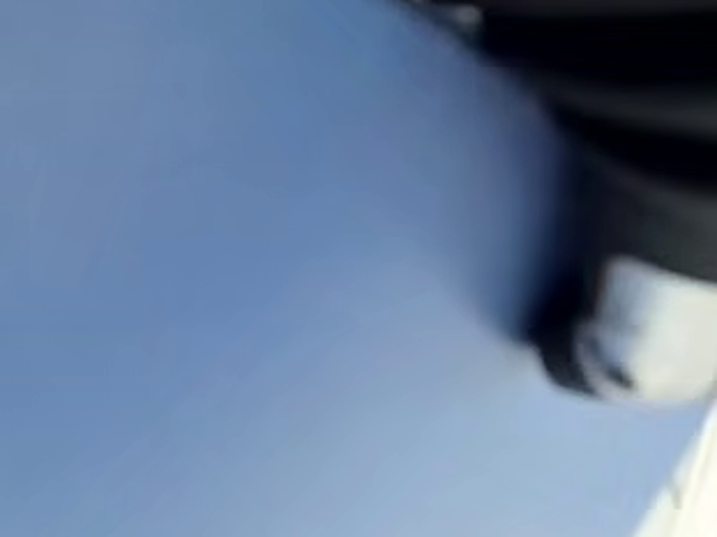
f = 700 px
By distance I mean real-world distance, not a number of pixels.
Input: Estimate the distance that separates point 155,411 and point 390,19. Tell me briefly.
Output: Approximately 4.2cm.
Input: Estimate the distance that separates point 185,358 and point 342,535. Tell me briefly.
Output: Approximately 2.8cm.
Input: Estimate the distance that separates point 234,496 and point 337,120. Tell me briefly.
Output: Approximately 3.6cm.
Input: At what distance from the camera does point 185,358 appear? Answer in a sentence.
Output: It's 6.4cm away.
Input: I want to know how far point 155,411 is from the camera. Answer in a sentence.
Output: It's roughly 6.4cm from the lens.
Input: How far away from the viewer does point 496,238 sit? Tell me briefly.
Output: About 8.2cm from the camera.
Input: Would you say point 342,535 sits under 20cm away from the camera? Reply YES or NO.
Output: YES
Input: Please tell me the depth of point 337,120 as seen from the camera. Tell me briefly.
Output: Estimated at 6.4cm.
